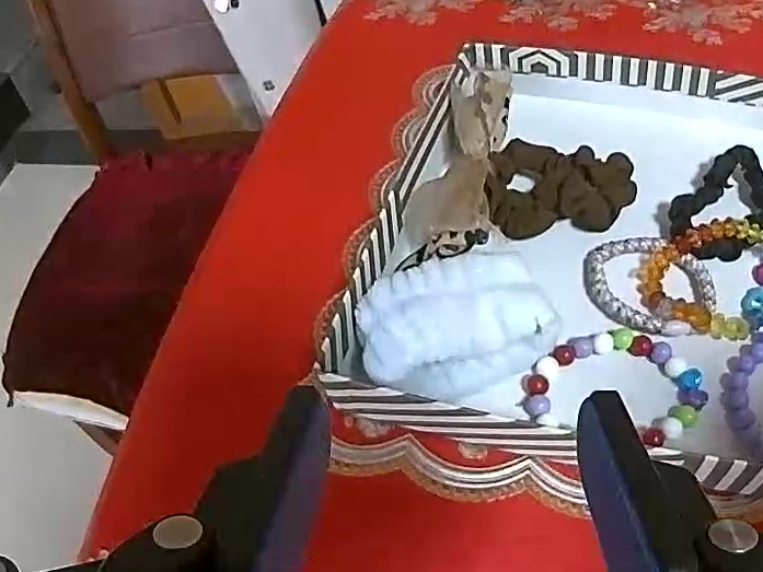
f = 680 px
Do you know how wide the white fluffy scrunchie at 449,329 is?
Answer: 77 millimetres.
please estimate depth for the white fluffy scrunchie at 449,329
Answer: 258 millimetres.
